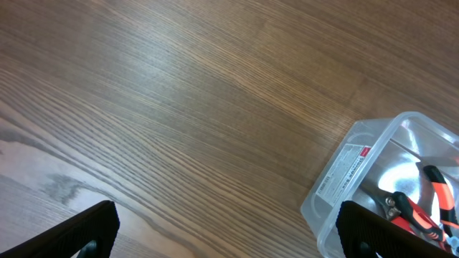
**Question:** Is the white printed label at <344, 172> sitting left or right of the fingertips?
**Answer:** Right

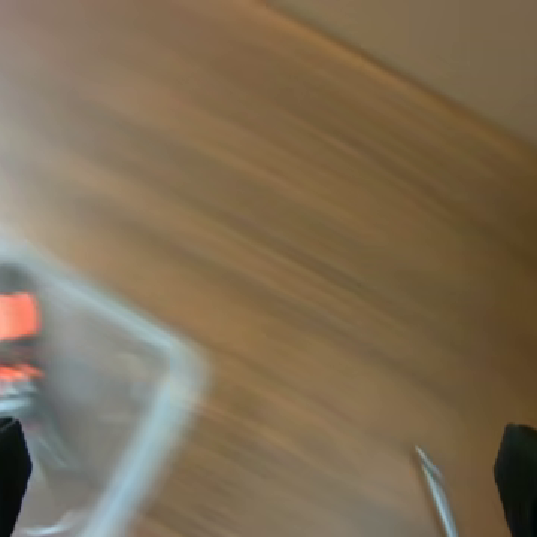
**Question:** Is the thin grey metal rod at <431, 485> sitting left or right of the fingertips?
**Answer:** Right

